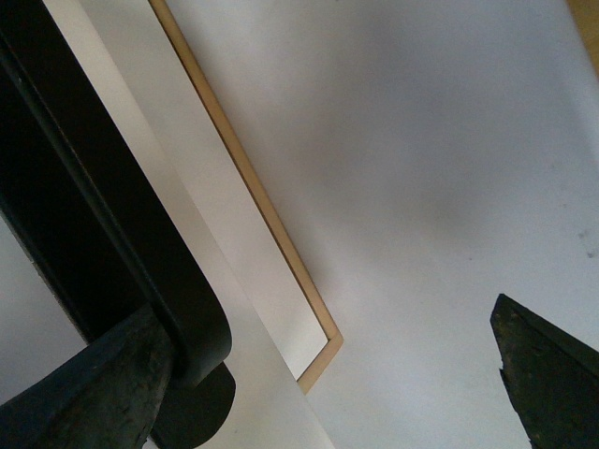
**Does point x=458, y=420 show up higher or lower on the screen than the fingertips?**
lower

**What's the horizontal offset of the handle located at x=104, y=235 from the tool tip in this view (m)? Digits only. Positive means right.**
-0.056

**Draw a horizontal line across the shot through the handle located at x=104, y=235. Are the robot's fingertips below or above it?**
below

